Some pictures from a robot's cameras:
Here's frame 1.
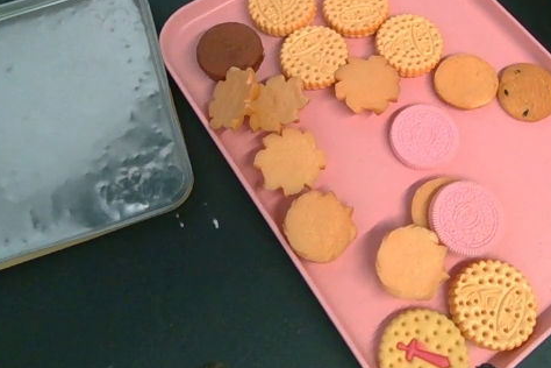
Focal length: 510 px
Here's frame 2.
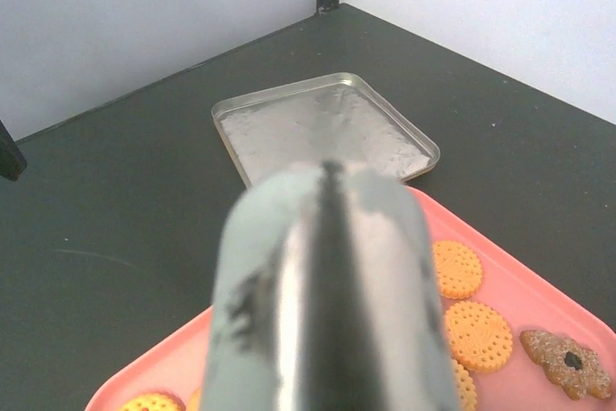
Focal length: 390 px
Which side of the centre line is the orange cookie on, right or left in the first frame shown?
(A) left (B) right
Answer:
B
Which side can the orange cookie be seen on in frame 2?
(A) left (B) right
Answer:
B
